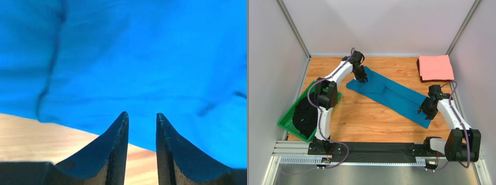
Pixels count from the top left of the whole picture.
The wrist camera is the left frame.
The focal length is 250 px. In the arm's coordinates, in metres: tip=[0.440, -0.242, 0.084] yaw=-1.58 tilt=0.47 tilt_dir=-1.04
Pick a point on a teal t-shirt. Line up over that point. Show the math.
Teal t-shirt: pixel (177, 26)
Going straight down, the gripper lands at: (110, 66)
Gap right in the image: about 0.057 m
Gap up in the image: about 0.026 m
Image right, in the arm's axes = (cos(yaw), sin(yaw)) = (cos(-1.58), sin(-1.58)) = (-0.009, -1.000)
Image up, in the arm's axes = (-sin(yaw), cos(yaw)) = (1.000, -0.009)
Move = gap right * image right + gap up * image up = 0.057 * (-0.009, -1.000) + 0.026 * (1.000, -0.009) = (0.025, -0.057) m
New position = tip + move = (0.440, -0.242) + (0.025, -0.057) = (0.465, -0.299) m
Distance to move = sqrt(0.025^2 + (-0.057)^2) = 0.062 m
Lined up before the move (within 0.02 m)? 0.062 >= 0.02, so no
